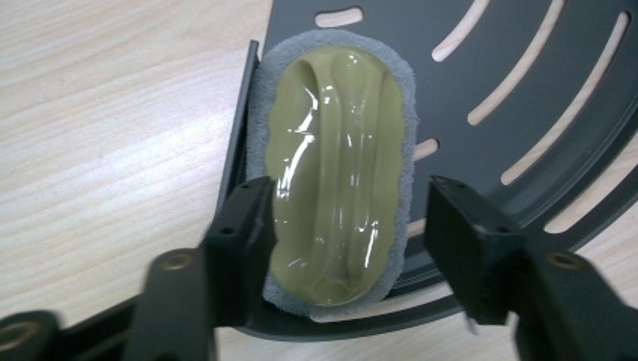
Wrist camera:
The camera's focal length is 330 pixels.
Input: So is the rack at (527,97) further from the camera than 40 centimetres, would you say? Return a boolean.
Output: False
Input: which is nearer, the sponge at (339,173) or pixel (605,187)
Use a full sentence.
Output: From the camera's viewpoint, the closer of the sponge at (339,173) and pixel (605,187) is the sponge at (339,173).
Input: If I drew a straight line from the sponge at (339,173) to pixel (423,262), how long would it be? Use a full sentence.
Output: From the sponge at (339,173) to pixel (423,262) it is 8.7 centimetres.
